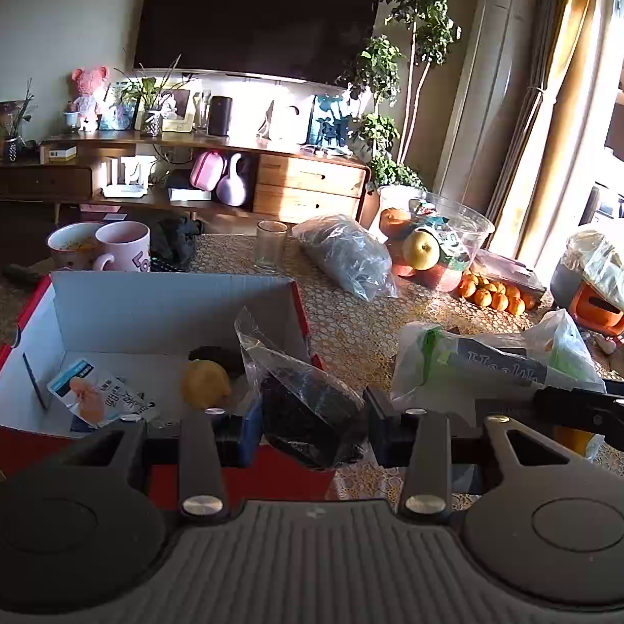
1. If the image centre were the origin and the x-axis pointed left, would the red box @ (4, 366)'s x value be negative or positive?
positive
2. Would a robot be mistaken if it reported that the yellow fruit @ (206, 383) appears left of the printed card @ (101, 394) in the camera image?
yes
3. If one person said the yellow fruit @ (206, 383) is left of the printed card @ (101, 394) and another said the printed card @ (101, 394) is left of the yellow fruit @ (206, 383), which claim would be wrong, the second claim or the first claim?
the first claim
